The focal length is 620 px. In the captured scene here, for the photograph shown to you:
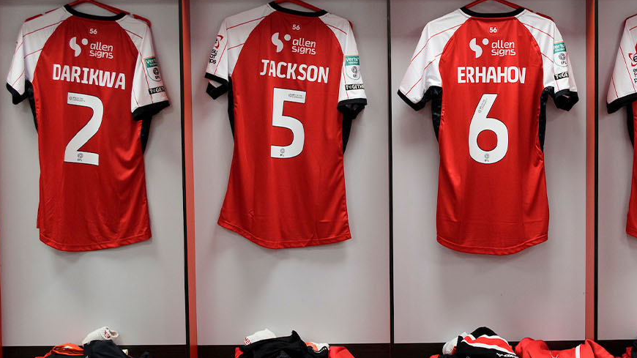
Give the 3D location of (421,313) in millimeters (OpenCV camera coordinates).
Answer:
(486, 627, 2883)

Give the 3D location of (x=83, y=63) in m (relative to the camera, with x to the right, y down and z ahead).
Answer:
(-1.03, -0.52, 2.84)

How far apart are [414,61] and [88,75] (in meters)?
1.45

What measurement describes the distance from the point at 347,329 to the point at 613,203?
4.51 ft

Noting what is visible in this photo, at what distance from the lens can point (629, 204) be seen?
8.87ft

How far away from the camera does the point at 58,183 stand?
2.88 meters

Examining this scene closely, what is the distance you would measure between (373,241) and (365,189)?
0.81 ft

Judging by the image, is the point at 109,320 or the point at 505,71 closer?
the point at 505,71

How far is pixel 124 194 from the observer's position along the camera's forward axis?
2.92 meters

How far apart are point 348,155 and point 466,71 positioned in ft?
2.18

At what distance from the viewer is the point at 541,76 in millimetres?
2577

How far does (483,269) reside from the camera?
9.29ft

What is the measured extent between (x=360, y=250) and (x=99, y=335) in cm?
123

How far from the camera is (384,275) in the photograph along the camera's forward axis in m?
2.91

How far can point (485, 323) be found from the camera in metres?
2.86

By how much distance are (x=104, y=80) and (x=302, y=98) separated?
0.89m

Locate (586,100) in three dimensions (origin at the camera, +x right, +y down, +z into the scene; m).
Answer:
(1.22, -0.35, 2.68)

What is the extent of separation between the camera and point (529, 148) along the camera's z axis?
263 centimetres

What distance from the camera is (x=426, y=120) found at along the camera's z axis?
278 cm
